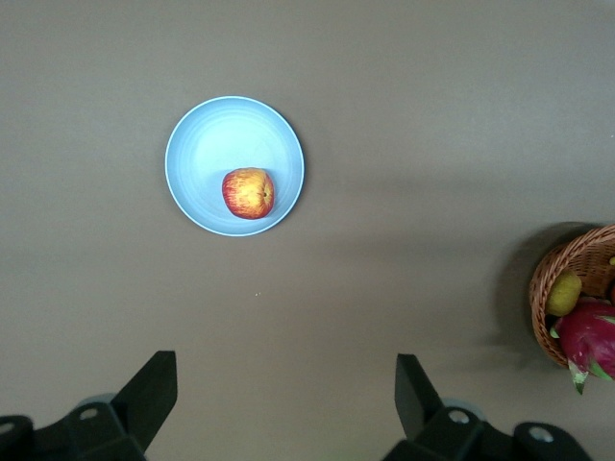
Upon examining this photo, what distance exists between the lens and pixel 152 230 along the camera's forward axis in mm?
574

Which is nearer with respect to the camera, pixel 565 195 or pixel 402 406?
pixel 402 406

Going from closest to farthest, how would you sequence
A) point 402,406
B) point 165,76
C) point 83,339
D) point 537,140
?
point 402,406 < point 165,76 < point 537,140 < point 83,339

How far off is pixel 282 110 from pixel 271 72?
5.5 cm

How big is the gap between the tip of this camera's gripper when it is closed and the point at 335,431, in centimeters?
57.6

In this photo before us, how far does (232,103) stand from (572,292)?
0.568 meters

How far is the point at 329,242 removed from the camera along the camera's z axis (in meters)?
0.588

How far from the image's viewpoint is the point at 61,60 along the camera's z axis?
520 millimetres

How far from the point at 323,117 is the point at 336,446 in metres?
0.566

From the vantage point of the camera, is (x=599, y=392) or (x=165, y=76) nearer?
(x=165, y=76)

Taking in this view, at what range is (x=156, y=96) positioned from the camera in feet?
1.752

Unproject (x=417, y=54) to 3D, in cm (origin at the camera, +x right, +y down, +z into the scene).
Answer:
(15.4, -26.0, 53.4)

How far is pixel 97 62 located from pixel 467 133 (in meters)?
0.547

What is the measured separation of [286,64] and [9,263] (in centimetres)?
52.6

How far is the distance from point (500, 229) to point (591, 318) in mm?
175

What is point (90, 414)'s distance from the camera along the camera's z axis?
0.337 feet

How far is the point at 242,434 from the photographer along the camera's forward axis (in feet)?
2.149

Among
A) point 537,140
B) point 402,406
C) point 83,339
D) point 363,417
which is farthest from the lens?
point 363,417

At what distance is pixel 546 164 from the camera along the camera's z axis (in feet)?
1.882

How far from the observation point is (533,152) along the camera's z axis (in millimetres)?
569

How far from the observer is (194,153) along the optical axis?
54.4 centimetres

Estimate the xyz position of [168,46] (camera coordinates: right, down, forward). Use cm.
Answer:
(-20.0, -26.5, 52.1)

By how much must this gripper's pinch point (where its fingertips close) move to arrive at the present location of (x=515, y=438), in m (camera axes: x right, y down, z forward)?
(0.065, -0.008, -0.066)

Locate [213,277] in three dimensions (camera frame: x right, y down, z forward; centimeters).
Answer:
(-15.4, 6.8, 59.4)

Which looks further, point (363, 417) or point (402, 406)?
point (363, 417)

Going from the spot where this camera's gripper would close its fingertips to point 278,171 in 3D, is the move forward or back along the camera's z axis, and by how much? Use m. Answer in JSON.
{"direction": "forward", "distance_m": 0.388}

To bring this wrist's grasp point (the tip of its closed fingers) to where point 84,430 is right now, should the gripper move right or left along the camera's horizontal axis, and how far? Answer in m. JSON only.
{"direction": "left", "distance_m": 0.049}
